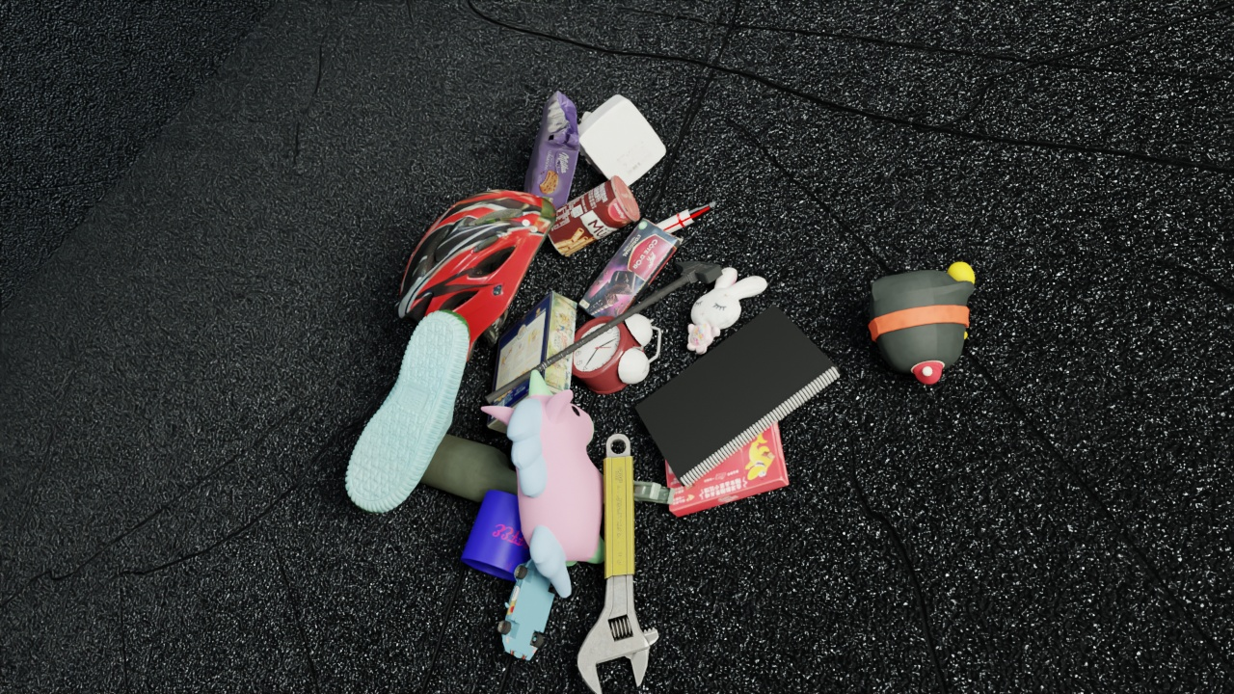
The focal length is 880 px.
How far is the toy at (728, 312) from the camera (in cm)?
107.6
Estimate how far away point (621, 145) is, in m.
1.27
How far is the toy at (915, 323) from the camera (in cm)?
89.2
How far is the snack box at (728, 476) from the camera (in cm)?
97.1
